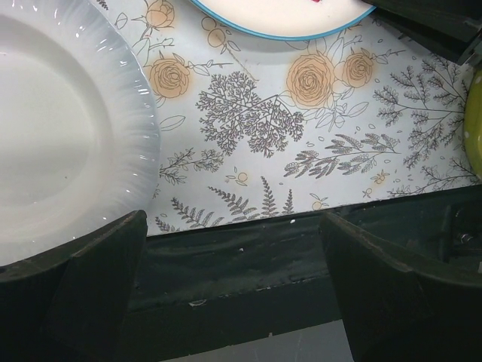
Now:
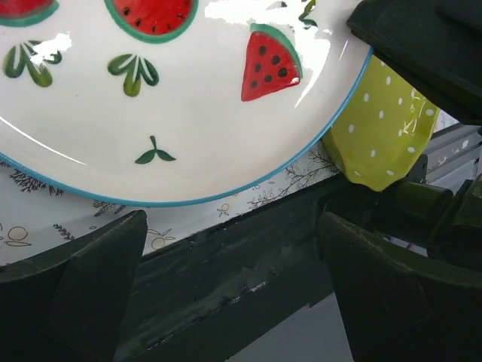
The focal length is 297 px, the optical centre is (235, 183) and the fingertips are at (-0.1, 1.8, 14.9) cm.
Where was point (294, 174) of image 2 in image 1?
[432, 176]
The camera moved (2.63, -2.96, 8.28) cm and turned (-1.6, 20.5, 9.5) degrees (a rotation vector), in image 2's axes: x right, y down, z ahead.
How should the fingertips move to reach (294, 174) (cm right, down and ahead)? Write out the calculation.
Same point in image 1: (432, 176)
Lens distortion: small
Without the rotation = (432, 176) rotated by (1.6, -20.5, -9.5) degrees = (301, 149)
Parallax in y = 149 - 174 = -25 px
Pixels from centre = 149 - 183 = -34 px
Depth = (focal length * move down - pixels from centre * move ahead) / parallax = (297 * (-2.96) - (-34) * 8.28) / (-25) = (-879.12 - (-281.52)) / (-25) = -597.6 / (-25) = 23.9 cm
Right of the camera = (x - centre x) * depth / focal length = (294 - 235) * 23.9 / 297 = 4.7 cm
Down from the camera = (y - centre y) * depth / focal length = (174 - 183) * 23.9 / 297 = -0.7 cm
From the fingertips = (right, down, depth) - fingertips = (4.7, -0.7, 23.9) - (-0.1, 1.8, 14.9) = (4.8, -2.5, 9.0) cm
Is that point where the fingertips would close? no
